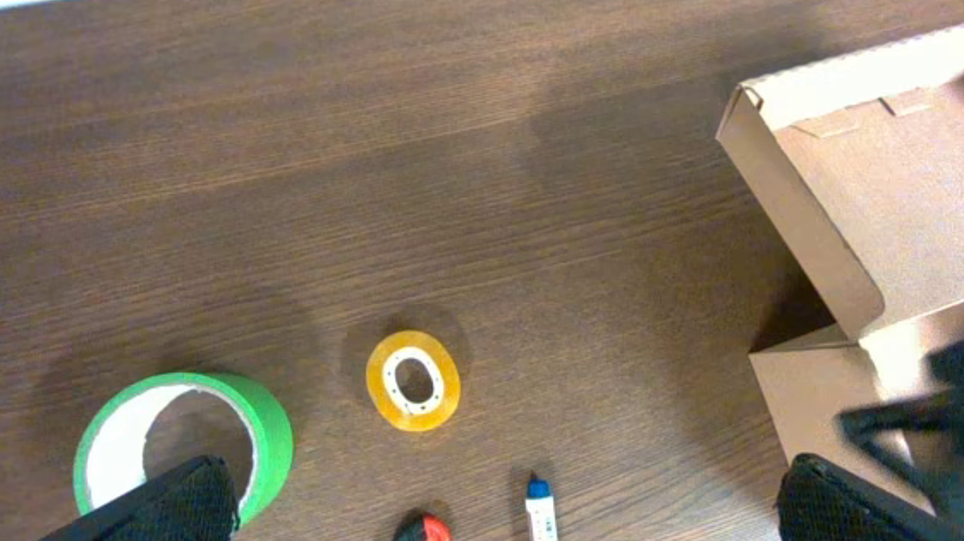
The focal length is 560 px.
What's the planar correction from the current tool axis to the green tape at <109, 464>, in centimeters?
Move 20.4 cm left and 13.3 cm down.
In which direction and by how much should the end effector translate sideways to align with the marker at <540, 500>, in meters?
It's 0.016 m right.
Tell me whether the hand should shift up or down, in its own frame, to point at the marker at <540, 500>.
It's down in the gripper's frame.
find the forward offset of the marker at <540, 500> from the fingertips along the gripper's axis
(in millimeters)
I'd say 163 mm.
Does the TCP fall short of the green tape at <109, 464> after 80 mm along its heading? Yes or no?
Yes
